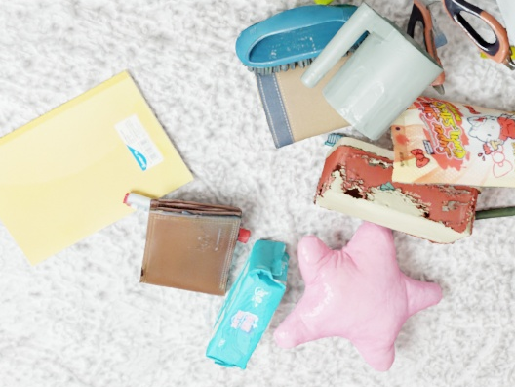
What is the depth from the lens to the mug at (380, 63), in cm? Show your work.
Opposite edges: (332, 37), (409, 105)
Actual size across the line of sight ≈ 10.6 cm
Size in pixels = √((409 − 332)² + (105 − 37)²) = 103 px
Focal length ≈ 900 px
Distance = focal length × actual size ÷ size in pixels = 900 × 10.6 ÷ 103 = 92.6 cm
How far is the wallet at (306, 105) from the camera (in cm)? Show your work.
Opposite edges: (255, 77), (349, 57)
Actual size across the line of sight ≈ 10.6 cm
Size in pixels = √((349 − 255)² + (77 − 57)²) = 96 px
Distance = focal length × actual size ÷ size in pixels = 900 × 10.6 ÷ 96 = 99.4 cm
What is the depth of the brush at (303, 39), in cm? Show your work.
Opposite edges: (236, 40), (357, 8)
Actual size across the line of sight ≈ 13.1 cm
Size in pixels = √((357 − 236)² + (40 − 8)²) = 125 px
Distance = focal length × actual size ÷ size in pixels = 900 × 13.1 ÷ 125 = 94.3 cm
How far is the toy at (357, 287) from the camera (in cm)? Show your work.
Opposite edges: (297, 257), (442, 296)
Actual size across the line of sight ≈ 17.1 cm
Size in pixels = √((442 − 297)² + (296 − 257)²) = 150 px
Distance = focal length × actual size ÷ size in pixels = 900 × 17.1 ÷ 150 = 102.6 cm
